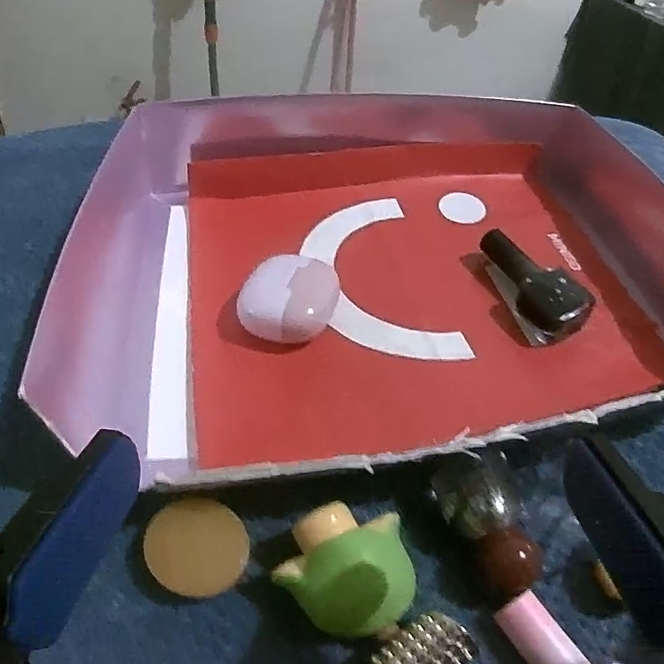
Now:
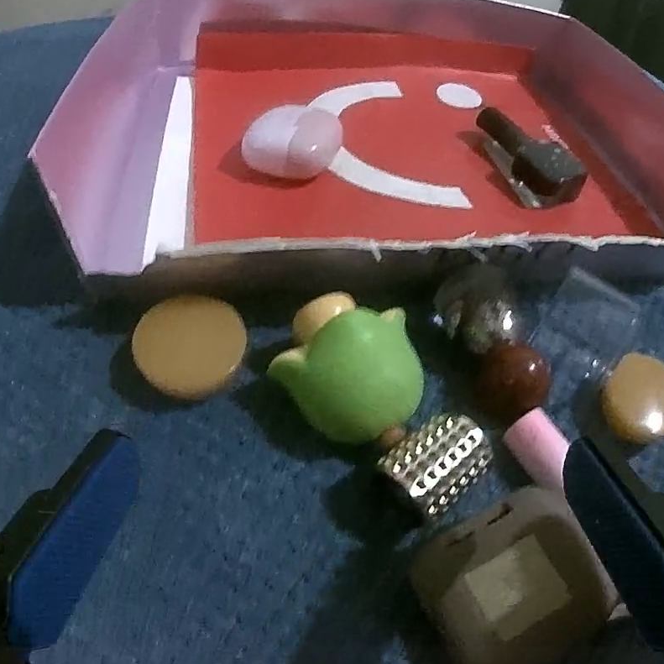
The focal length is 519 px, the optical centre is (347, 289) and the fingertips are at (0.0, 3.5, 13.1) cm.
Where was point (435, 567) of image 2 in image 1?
out of view
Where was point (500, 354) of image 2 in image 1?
[493, 543]
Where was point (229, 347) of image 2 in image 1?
[234, 555]
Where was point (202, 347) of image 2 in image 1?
[210, 556]
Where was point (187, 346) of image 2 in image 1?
[196, 554]
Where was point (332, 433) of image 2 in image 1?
[332, 630]
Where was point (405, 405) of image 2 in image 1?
[399, 606]
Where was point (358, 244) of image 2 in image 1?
[351, 463]
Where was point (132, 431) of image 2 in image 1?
[151, 620]
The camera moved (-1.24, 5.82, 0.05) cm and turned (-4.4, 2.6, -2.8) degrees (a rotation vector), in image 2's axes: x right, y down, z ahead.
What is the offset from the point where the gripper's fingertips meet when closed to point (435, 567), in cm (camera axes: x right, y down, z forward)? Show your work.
In image 1: out of view, so can't triangulate
Depth: about 12.4 cm
Right of the camera: about 2.4 cm
Down from the camera: about 7.5 cm
From the fingertips = (right, down, depth) - fingertips = (2.4, 7.5, 12.4) - (0.0, 3.5, 13.1) = (2.4, 4.0, -0.7) cm
Would closing now pinch that exact spot? no
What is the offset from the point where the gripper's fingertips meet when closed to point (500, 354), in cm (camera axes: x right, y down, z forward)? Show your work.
In image 1: (493, 543)
Lens distortion: too large to triangulate
Depth: about 17.1 cm
Right of the camera: about 5.2 cm
Down from the camera: about 2.2 cm
From the fingertips = (right, down, depth) - fingertips = (5.2, 2.2, 17.1) - (0.0, 3.5, 13.1) = (5.2, -1.3, 4.0) cm
Would closing now pinch that exact spot? no
